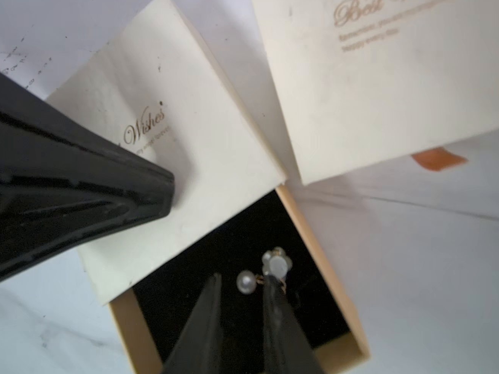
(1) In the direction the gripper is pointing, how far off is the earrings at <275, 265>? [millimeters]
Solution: 8 mm
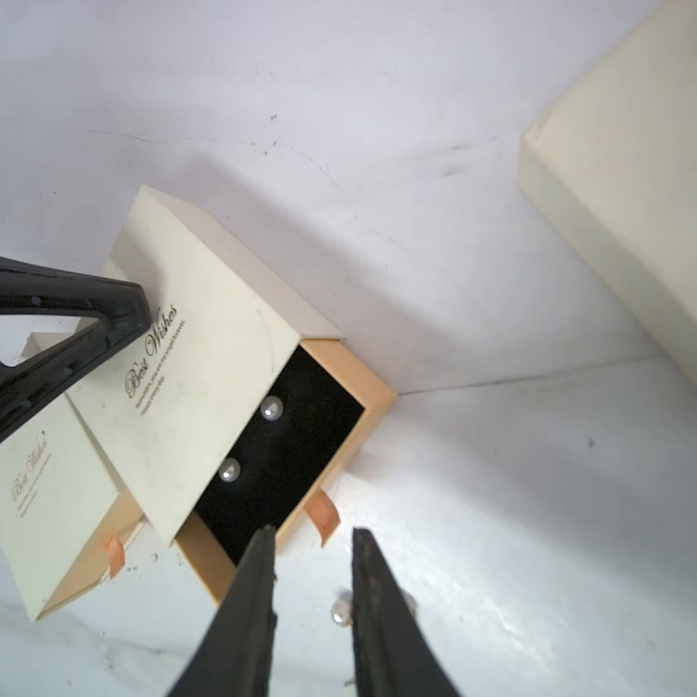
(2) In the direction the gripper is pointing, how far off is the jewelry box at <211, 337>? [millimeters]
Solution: 57 mm
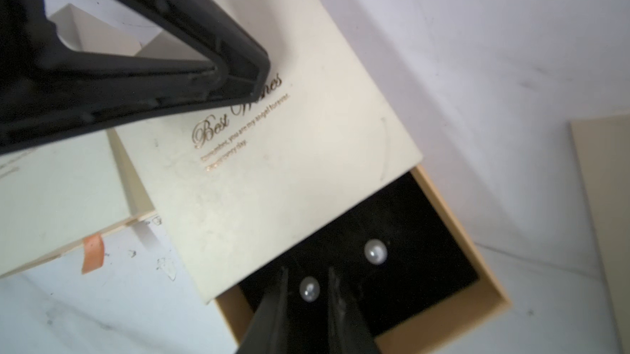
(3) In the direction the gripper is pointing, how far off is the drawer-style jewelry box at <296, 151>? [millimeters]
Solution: 14 mm
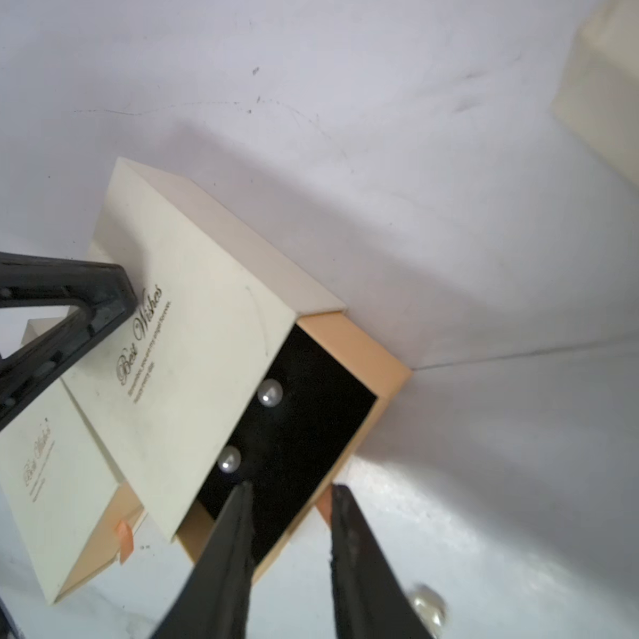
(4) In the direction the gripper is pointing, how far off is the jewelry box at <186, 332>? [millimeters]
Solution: 37 mm
